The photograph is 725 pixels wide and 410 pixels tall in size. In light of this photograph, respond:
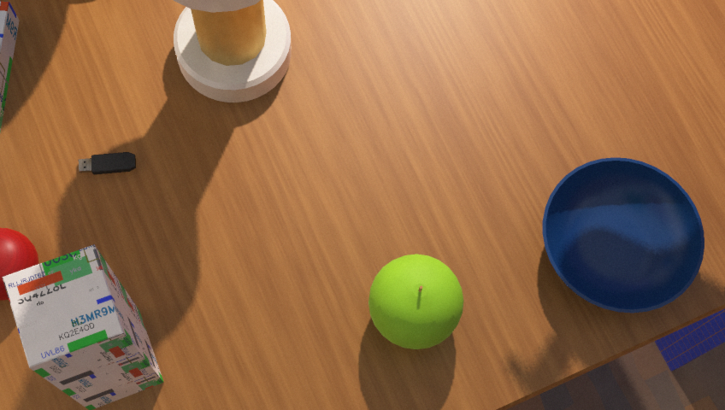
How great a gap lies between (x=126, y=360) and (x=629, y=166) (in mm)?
475

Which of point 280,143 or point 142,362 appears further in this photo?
point 280,143

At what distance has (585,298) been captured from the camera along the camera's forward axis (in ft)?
2.936

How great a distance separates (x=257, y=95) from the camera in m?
0.977

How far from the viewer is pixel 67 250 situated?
92.9 cm

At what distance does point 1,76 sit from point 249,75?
228 millimetres

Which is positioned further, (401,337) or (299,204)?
(299,204)

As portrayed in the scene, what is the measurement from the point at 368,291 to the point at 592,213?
22.0 centimetres

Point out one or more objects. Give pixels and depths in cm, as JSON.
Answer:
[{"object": "box", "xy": [82, 329], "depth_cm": 70.6}, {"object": "USB stick", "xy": [108, 163], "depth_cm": 94.9}]

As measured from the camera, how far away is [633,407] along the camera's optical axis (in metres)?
1.687

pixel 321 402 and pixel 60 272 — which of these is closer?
pixel 60 272

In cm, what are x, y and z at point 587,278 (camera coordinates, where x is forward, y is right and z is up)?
(93.4, 20.2, -6.6)

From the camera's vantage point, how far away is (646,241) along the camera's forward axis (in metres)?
0.950

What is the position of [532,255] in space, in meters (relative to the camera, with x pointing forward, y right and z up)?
(0.945, 0.154, -0.046)

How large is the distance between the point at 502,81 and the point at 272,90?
0.724 ft

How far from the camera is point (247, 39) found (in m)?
0.923

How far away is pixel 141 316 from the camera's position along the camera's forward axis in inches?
35.81

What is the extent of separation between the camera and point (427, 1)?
1.028 m
